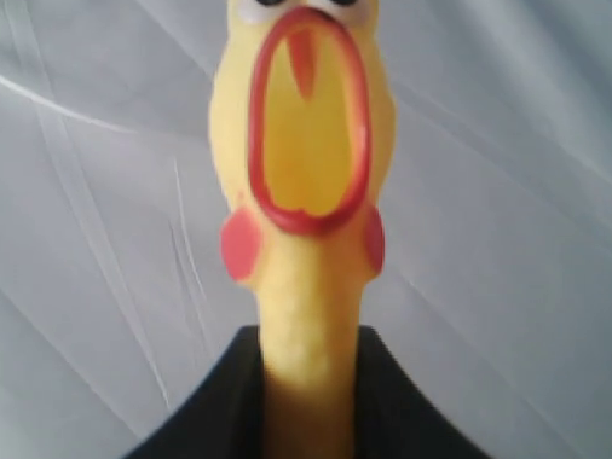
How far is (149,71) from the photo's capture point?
59.2 cm

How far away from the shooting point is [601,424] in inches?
23.77

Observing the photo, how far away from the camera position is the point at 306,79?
103mm

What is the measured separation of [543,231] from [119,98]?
470mm

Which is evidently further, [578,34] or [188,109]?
[578,34]

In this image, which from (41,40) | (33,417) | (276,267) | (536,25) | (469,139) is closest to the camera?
(276,267)

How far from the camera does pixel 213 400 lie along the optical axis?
8.7 centimetres

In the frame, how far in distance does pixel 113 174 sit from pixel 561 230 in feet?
1.577

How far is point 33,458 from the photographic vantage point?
47.8cm

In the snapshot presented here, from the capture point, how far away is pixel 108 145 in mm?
563

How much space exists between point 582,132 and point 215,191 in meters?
0.450

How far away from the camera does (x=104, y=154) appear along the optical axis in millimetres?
560

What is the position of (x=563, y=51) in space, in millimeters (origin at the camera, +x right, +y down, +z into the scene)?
(325, -226, 754)

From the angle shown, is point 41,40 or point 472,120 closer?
point 41,40

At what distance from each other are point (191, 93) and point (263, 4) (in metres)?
0.520

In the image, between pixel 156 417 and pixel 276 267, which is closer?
pixel 276 267

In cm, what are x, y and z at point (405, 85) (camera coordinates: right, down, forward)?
(11.5, -16.7, 68.4)

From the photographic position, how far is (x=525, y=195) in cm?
67.2

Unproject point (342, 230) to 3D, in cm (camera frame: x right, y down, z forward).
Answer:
(0.6, 0.0, 10.1)

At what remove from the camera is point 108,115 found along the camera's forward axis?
1.867 feet

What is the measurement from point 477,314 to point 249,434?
0.559m

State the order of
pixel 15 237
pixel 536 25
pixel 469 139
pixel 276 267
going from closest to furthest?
pixel 276 267 < pixel 15 237 < pixel 469 139 < pixel 536 25

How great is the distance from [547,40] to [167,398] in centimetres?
61.9
